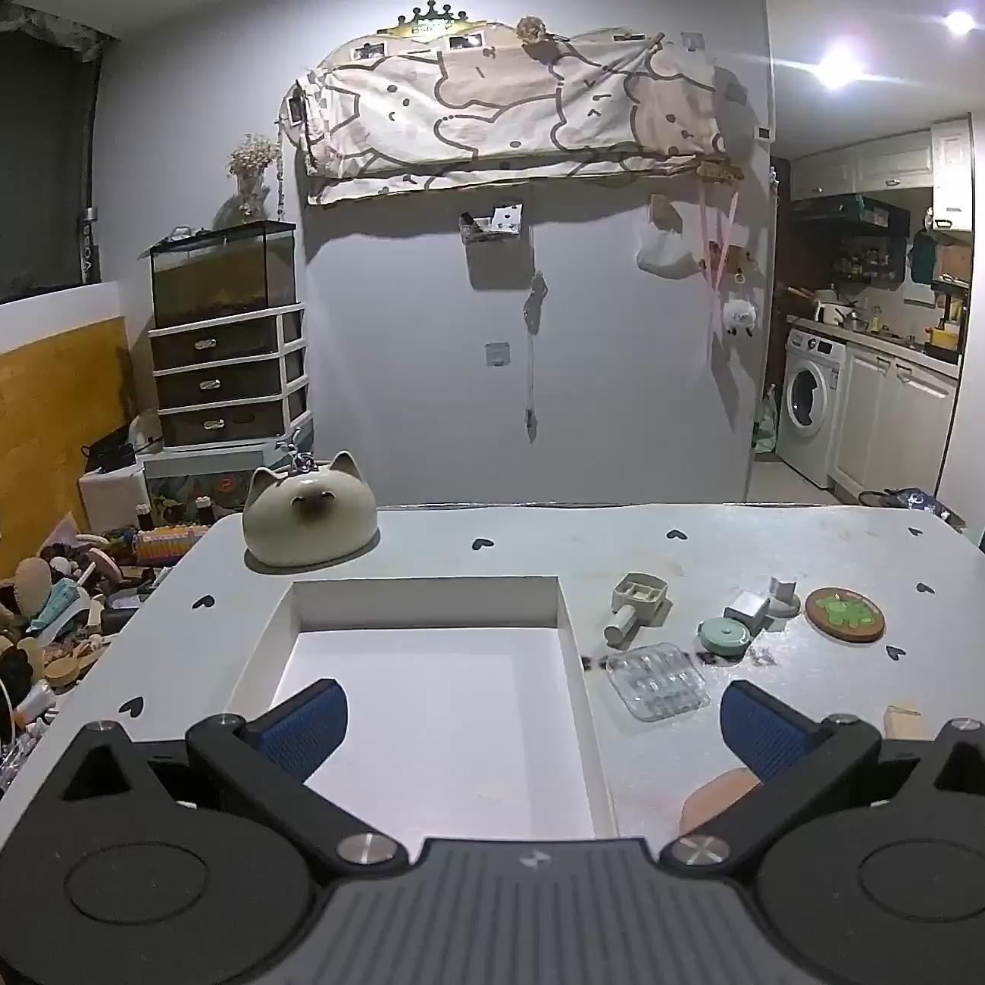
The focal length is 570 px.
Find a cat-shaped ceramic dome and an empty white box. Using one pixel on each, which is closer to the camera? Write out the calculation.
Cat-shaped ceramic dome: pixel (310, 521), depth ≈ 61.3 cm
Empty white box: pixel (414, 607), depth ≈ 53.1 cm
Depths: 53.1 < 61.3
Closer: empty white box
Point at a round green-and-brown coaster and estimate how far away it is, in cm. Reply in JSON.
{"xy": [846, 614], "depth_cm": 54.0}
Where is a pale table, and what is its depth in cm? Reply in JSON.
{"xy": [801, 531], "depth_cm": 72.5}
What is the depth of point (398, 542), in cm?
69.3
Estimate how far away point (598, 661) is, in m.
0.499
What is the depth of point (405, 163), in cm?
97.3
